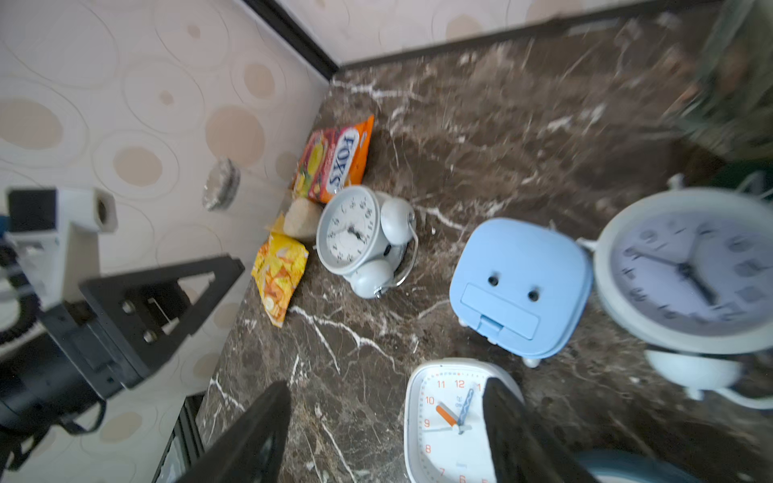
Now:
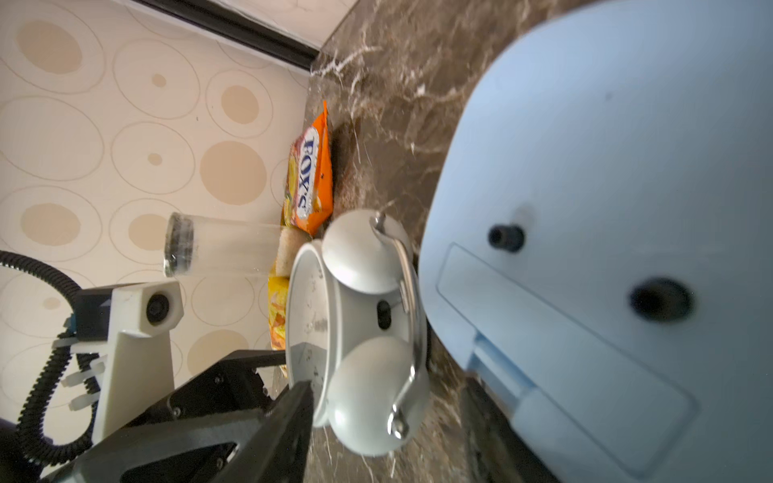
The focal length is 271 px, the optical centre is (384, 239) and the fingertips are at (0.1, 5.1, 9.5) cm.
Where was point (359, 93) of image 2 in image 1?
[401, 121]
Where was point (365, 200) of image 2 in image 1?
[402, 191]
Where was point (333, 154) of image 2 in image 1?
[368, 153]
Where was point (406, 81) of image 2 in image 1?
[449, 130]
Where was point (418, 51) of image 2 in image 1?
[461, 117]
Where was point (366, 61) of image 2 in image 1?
[411, 103]
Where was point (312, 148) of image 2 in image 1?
[352, 144]
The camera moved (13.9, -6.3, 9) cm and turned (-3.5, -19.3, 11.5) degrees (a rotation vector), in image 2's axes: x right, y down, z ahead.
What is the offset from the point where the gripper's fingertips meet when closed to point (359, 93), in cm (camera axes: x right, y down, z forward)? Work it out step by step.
Match in image 1: (401, 121)
Lens distortion: small
With the camera's turn undone = (401, 121) rotated by (3.5, 19.3, -11.5) degrees = (471, 81)
Disparity in x = 471 − 359 = 112 px
Pixels from centre = 471 − 384 = 87 px
Depth = (focal length × move right − pixels from centre × move ahead) ÷ disparity = (271 × 13.9 − 87 × 9) ÷ 112 = (3766.9 − 783) ÷ 112 = 2983.9 ÷ 112 = 26.6 cm
Right of the camera ≈ -2.5 cm
Down from the camera ≈ -13.4 cm
Offset = (right, down, depth) − fingertips = (-2.5, -13.4, 26.6) − (0.1, 5.1, 9.5) = (-2.6, -18.5, 17.1) cm
If I closed now, would that point be between the fingertips? no
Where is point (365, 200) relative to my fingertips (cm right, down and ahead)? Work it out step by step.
Match in image 1: (402, 191)
Lens distortion: small
With the camera's turn undone = (402, 191) rotated by (3.5, 19.3, -11.5) degrees = (487, 157)
Disparity in x = 487 − 365 = 122 px
Pixels from centre = 487 − 384 = 103 px
Depth = (focal length × move right − pixels from centre × move ahead) ÷ disparity = (271 × 13.9 − 103 × 9) ÷ 122 = (3766.9 − 927) ÷ 122 = 2839.9 ÷ 122 = 23.3 cm
Right of the camera ≈ -1.6 cm
Down from the camera ≈ -3.1 cm
Offset = (right, down, depth) − fingertips = (-1.6, -3.1, 23.3) − (0.1, 5.1, 9.5) = (-1.7, -8.2, 13.8) cm
If I closed now, would that point be between the fingertips? no
